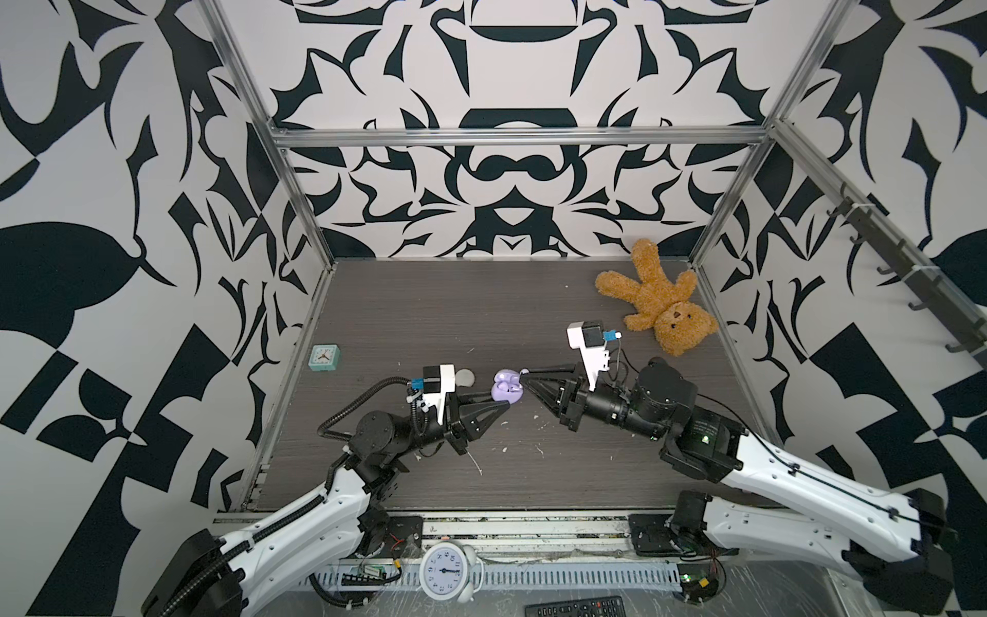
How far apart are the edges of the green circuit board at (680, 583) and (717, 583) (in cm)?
6.5
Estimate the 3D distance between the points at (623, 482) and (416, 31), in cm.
103.1
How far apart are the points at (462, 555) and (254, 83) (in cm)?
106.9
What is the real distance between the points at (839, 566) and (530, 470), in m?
0.50
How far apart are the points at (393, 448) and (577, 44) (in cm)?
85.3
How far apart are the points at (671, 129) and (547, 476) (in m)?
0.87
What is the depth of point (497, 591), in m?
0.70
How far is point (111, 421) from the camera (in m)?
0.56
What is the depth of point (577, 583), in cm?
71.3
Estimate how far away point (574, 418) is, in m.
0.54
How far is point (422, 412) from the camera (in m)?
0.59
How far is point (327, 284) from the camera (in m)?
1.22
